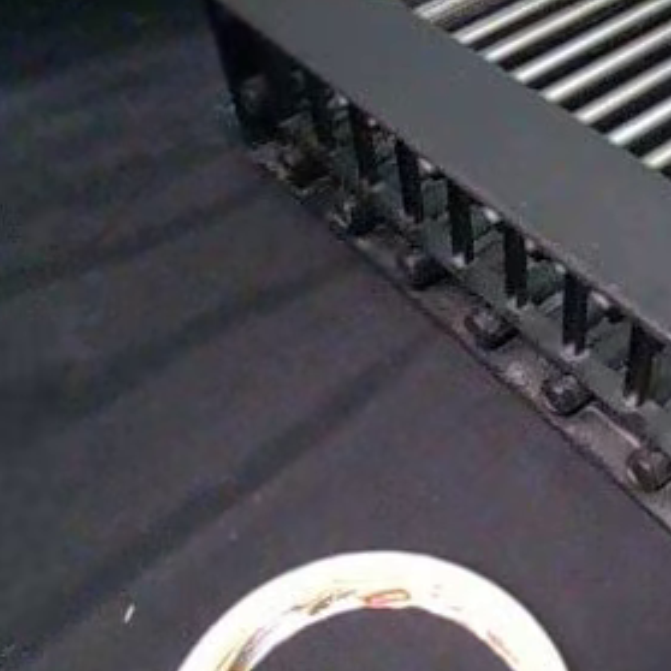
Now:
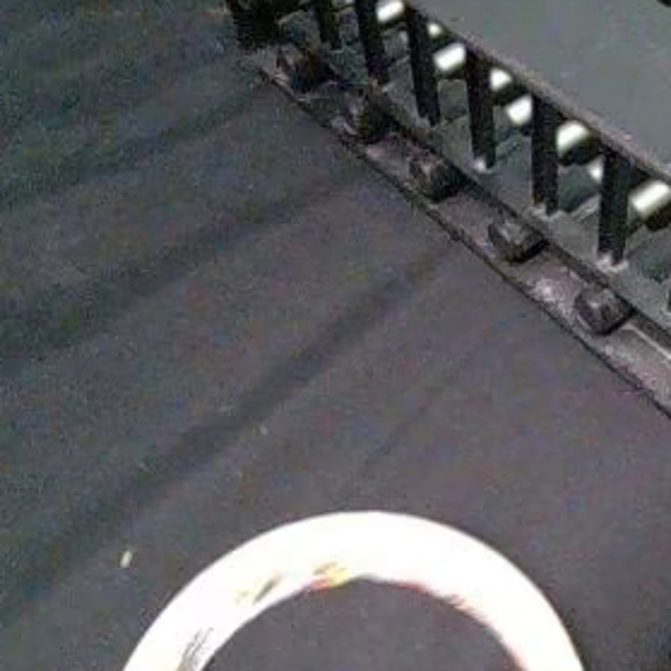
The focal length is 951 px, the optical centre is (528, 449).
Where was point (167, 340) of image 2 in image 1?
[171, 413]
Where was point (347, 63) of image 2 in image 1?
[341, 163]
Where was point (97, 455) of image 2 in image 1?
[104, 519]
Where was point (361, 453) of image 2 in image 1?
[346, 520]
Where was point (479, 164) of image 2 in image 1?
[458, 260]
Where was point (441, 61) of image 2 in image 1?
[427, 163]
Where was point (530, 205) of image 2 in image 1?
[502, 298]
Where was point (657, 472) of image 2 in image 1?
[613, 542]
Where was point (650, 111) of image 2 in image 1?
[597, 238]
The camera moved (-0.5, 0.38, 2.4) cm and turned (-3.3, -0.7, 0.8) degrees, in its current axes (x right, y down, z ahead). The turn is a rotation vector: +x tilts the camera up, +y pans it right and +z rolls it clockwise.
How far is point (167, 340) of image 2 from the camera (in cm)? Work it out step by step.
In image 1: (171, 413)
Lens distortion: small
With the camera's turn undone = (171, 413) rotated by (3.3, 0.7, -0.8) degrees = (182, 363)
Parallax in y = 363 − 340 = 23 px
Pixels from centre = 363 − 449 = -86 px
Depth = (focal length × move down − pixels from centre × move ahead) ÷ parallax = (951 × 0.38 − (-86) × 2.4) ÷ 23 = (361.38 − (-206.4)) ÷ 23 = 567.78 ÷ 23 = 24.7 cm
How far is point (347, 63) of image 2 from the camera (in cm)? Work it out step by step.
In image 1: (341, 163)
Lens distortion: small
With the camera's turn undone = (341, 163) rotated by (3.3, 0.7, -0.8) degrees = (345, 106)
Parallax in y = 106 − 63 = 43 px
Pixels from centre = 106 − 449 = -343 px
Depth = (focal length × move down − pixels from centre × move ahead) ÷ parallax = (951 × 0.38 − (-343) × 2.4) ÷ 43 = (361.38 − (-823.2)) ÷ 43 = 1184.58 ÷ 43 = 27.5 cm
